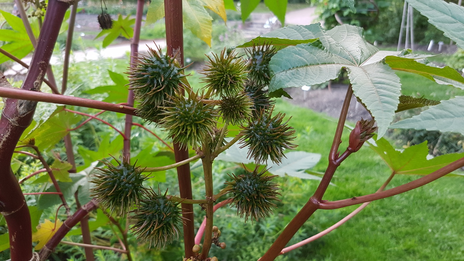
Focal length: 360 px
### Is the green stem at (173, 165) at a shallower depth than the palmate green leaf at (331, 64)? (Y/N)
Y

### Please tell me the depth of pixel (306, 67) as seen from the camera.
20.6 centimeters or so.

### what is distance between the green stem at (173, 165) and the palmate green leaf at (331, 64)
Roughly 11.3 centimeters.

